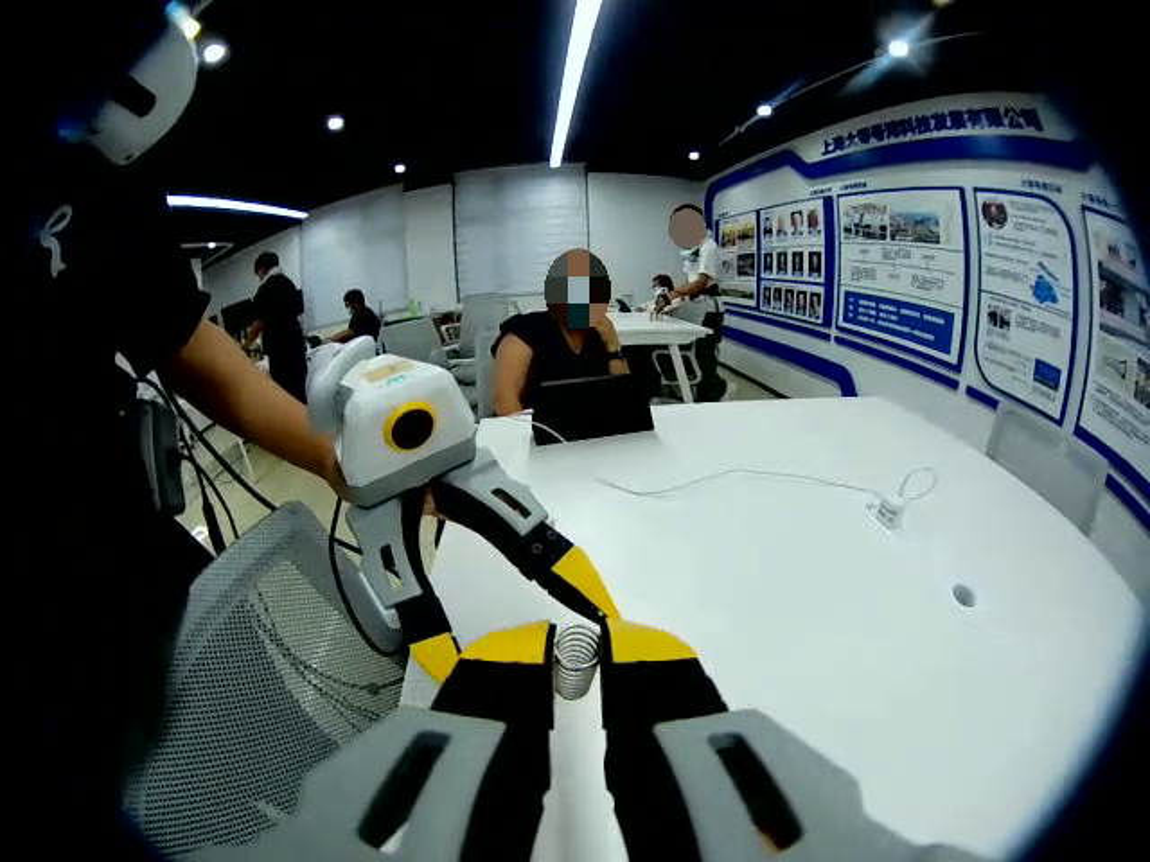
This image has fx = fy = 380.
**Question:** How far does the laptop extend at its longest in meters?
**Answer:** 0.219 meters

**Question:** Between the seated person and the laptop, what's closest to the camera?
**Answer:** the laptop

